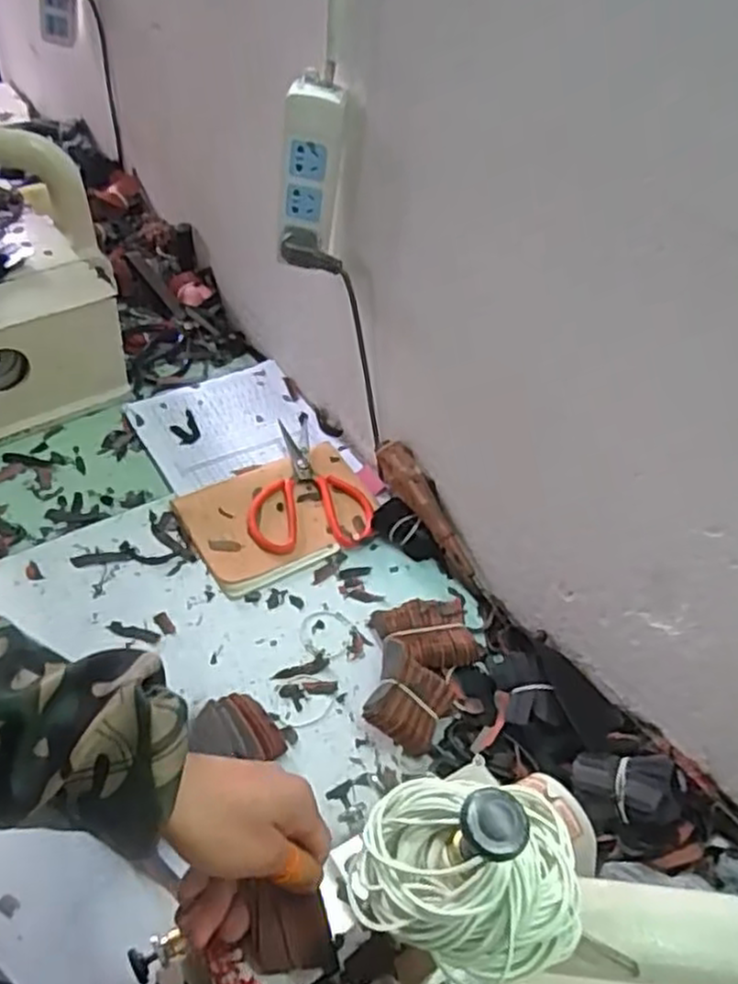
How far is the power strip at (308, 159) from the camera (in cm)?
70.1
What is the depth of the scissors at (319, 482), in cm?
85.1
